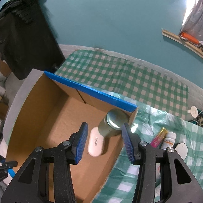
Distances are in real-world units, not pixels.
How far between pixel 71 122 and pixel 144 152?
0.225 metres

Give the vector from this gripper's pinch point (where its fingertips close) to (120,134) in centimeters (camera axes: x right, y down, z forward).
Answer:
(4.1, 4.7, 9.7)

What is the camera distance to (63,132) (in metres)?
0.245

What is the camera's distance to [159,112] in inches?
9.24

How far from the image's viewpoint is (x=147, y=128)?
226mm

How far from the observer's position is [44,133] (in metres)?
0.247

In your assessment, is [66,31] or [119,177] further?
[66,31]

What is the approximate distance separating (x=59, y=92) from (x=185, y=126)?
0.409 m

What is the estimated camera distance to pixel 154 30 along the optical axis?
1.283 feet

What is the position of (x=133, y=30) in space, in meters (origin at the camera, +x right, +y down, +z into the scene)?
(0.200, -0.459, 0.475)

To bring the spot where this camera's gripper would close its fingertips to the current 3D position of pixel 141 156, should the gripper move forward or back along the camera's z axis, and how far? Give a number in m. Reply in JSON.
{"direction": "back", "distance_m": 0.067}

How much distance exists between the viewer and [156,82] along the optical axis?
63.3cm

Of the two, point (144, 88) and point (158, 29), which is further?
point (144, 88)

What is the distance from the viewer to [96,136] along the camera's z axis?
20.6 cm

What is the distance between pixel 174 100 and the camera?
0.566m

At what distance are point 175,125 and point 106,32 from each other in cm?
70.8

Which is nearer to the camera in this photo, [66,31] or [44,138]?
[44,138]

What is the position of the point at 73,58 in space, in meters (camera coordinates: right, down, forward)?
(-0.267, -0.402, 0.825)

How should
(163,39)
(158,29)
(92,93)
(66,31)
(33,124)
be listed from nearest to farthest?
1. (92,93)
2. (33,124)
3. (158,29)
4. (163,39)
5. (66,31)

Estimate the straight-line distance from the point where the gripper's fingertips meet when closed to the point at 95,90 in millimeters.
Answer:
62

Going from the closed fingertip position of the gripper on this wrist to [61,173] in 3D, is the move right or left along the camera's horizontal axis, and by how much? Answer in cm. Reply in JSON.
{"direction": "left", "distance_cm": 3.1}

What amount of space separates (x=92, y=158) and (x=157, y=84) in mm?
668

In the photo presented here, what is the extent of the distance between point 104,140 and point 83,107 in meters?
0.110

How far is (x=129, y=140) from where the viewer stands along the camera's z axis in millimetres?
83

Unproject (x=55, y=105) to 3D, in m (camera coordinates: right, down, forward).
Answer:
(-0.144, 0.012, 0.279)

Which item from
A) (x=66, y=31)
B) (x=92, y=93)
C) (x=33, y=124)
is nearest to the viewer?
(x=92, y=93)

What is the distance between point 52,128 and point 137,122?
0.241 metres
